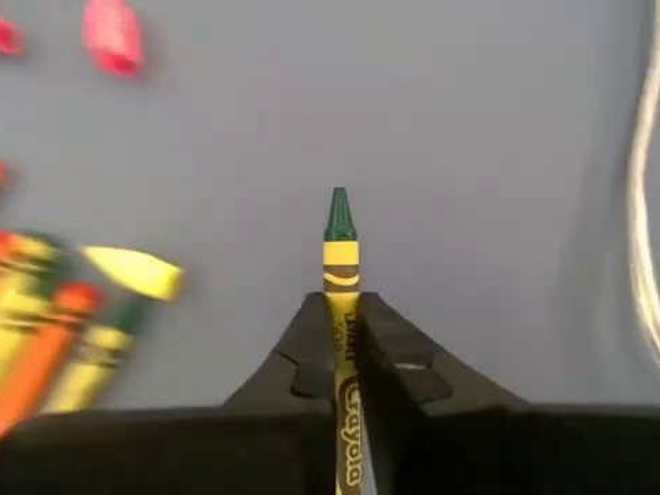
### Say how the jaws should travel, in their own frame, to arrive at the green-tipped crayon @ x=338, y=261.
left by 0.002 m; up by 0.015 m; forward by 0.001 m

